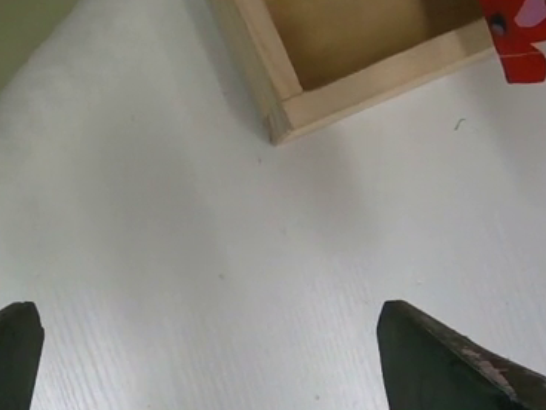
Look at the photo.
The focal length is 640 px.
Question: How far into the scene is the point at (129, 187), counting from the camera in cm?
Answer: The point at (129, 187) has a depth from the camera of 35.2 cm.

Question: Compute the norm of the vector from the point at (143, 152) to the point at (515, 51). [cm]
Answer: Taking depth into account, the point at (143, 152) and the point at (515, 51) are 19.3 cm apart.

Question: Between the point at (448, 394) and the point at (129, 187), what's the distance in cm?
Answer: A straight line from the point at (448, 394) to the point at (129, 187) would be 27.2 cm long.

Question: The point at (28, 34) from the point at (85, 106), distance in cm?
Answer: The point at (28, 34) and the point at (85, 106) sit about 5.8 cm from each other.

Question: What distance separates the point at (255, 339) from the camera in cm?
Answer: The z-distance from the camera to the point at (255, 339) is 35.8 cm.

